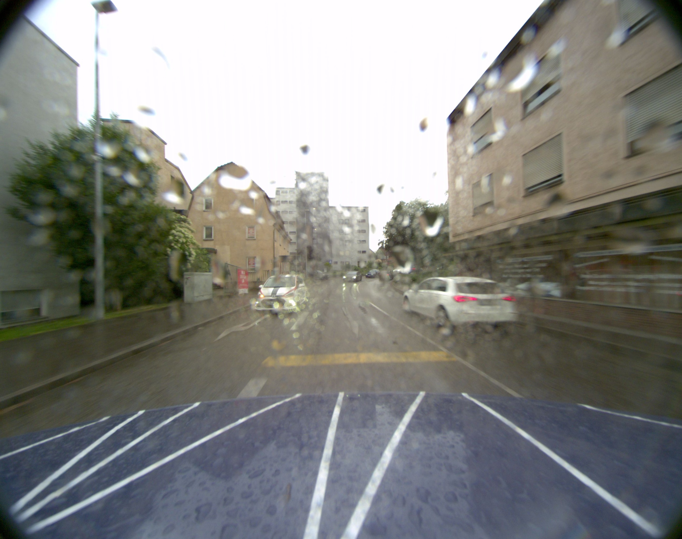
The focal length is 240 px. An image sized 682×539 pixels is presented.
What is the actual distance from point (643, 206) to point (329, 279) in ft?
111

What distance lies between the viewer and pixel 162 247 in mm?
11037

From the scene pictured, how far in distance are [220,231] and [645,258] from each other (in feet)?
84.0

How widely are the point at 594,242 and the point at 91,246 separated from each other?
1586cm

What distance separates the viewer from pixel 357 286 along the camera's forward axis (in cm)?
2524

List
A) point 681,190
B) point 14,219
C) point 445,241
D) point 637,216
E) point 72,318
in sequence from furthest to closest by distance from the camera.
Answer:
point 445,241 > point 72,318 > point 14,219 > point 637,216 > point 681,190

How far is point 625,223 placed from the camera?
5.55 meters

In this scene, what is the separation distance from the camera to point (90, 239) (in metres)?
8.40

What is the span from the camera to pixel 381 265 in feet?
218

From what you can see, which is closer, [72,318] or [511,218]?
[511,218]

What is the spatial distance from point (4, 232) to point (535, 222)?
17.7 m

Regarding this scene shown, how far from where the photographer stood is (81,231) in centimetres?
829

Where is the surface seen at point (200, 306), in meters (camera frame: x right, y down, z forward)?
(-6.67, 1.62, 11.25)

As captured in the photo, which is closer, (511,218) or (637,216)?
(637,216)

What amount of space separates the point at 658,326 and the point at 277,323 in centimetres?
953

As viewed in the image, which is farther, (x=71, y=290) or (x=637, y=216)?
(x=71, y=290)

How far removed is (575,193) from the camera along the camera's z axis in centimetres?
665

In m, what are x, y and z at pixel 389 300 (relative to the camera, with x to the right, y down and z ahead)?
(2.63, 1.62, 13.47)

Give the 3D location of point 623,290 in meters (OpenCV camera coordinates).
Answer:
(7.43, 0.48, 6.33)

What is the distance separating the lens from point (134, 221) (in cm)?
901

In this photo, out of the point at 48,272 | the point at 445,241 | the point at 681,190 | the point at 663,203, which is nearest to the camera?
the point at 681,190

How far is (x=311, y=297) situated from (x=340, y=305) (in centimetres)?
450

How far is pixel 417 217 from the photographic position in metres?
33.4
